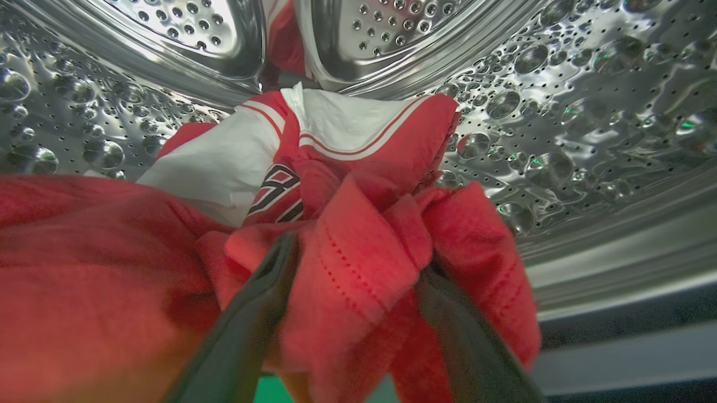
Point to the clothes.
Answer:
(347,263)

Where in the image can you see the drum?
(559, 111)

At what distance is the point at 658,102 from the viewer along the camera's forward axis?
0.560 feet
